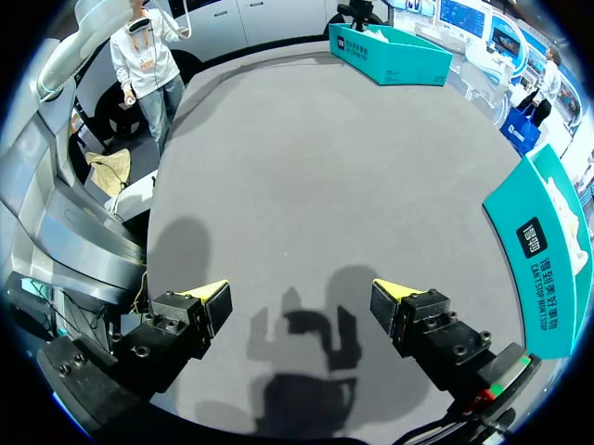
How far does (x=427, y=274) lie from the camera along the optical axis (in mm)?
215

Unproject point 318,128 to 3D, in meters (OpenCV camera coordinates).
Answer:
(0.035, -0.168, 0.361)

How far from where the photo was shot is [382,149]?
32.0cm

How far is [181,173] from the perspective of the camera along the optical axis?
0.35 m

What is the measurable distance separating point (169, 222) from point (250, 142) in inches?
8.69

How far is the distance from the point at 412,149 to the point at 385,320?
0.33m

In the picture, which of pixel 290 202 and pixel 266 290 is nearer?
pixel 266 290

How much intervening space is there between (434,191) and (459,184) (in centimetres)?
7.1

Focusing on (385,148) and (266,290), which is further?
(385,148)

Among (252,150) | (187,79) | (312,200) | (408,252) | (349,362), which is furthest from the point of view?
(187,79)

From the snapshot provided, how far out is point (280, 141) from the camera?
35.5 centimetres

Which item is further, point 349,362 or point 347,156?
point 347,156

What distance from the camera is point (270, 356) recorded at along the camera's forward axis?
7.57 inches

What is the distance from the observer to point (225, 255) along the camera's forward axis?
0.26 metres

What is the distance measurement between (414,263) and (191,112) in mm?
670

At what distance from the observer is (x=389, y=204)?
270 mm

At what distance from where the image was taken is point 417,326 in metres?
0.06

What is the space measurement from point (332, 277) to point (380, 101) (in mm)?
418

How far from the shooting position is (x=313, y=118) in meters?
0.38

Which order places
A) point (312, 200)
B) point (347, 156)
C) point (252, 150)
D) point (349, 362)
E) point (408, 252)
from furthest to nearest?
point (252, 150) > point (347, 156) > point (312, 200) > point (408, 252) > point (349, 362)

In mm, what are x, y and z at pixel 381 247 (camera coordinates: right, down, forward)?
(106, 46, 242)

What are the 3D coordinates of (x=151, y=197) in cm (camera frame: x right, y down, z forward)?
(-61.0, -6.7, 63.3)

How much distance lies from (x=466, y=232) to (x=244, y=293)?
344 mm
